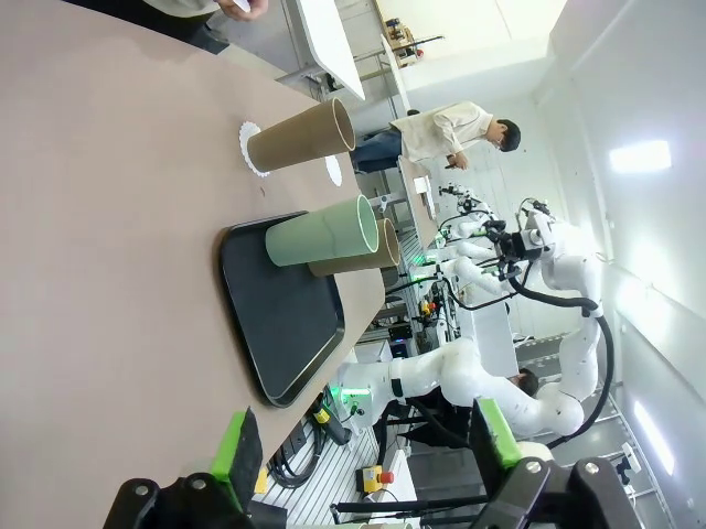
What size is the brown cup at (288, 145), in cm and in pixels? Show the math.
Physical size: about 16.9 cm
Endpoints: (252, 160), (350, 121)
Size in pixels = sqrt((350 - 252)^2 + (160 - 121)^2) = 105 px
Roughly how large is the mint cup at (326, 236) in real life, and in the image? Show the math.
Physical size: about 17.1 cm
Endpoints: (270, 256), (375, 220)
Size in pixels = sqrt((375 - 270)^2 + (256 - 220)^2) = 111 px
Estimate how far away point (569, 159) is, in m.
4.208
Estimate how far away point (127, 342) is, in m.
0.329
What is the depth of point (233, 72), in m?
0.606
